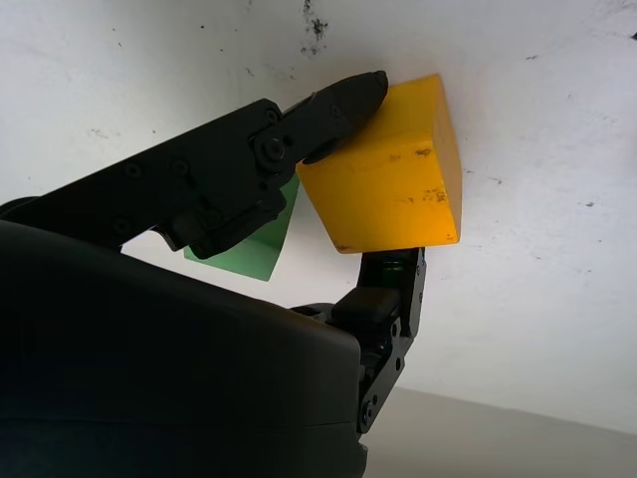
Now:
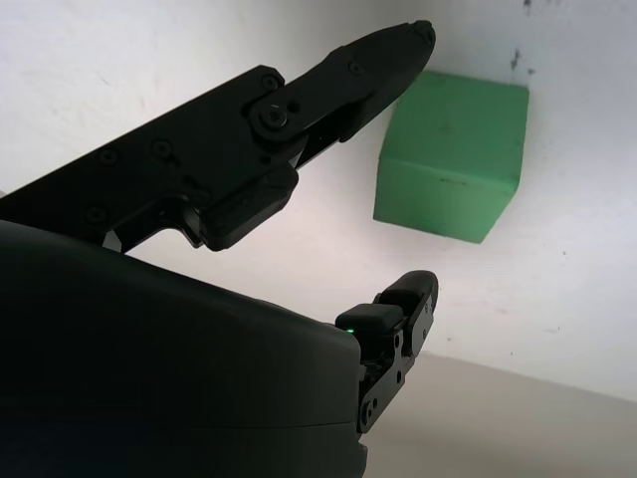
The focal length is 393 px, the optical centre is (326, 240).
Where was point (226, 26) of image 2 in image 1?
[47, 79]
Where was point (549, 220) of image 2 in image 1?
[333, 262]
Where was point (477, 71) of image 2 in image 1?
hidden
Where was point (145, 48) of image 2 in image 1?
out of view
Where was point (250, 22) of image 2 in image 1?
[72, 83]
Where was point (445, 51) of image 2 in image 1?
hidden
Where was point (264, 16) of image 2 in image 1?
[86, 82]
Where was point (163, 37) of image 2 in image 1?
out of view
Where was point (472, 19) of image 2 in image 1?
hidden
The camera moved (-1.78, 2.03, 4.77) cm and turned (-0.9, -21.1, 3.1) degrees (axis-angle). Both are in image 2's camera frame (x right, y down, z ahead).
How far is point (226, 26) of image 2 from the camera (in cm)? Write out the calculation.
Same point in image 1: (47, 79)
Lens distortion: small
With the camera's turn undone = (47, 79) rotated by (0.9, 21.1, -3.1) degrees = (218, 108)
Parallax in y = 108 - 26 = 82 px
Pixels from centre = 108 - 240 = -132 px
Depth = (focal length * move down - pixels from centre * move ahead) / parallax = (393 * 2.03 - (-132) * 4.77) / 82 = (797.79 - (-629.64)) / 82 = 1427.43 / 82 = 17.4 cm
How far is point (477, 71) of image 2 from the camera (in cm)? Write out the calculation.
Same point in image 1: hidden, so can't triangulate
Estimated depth ~ 15.5 cm
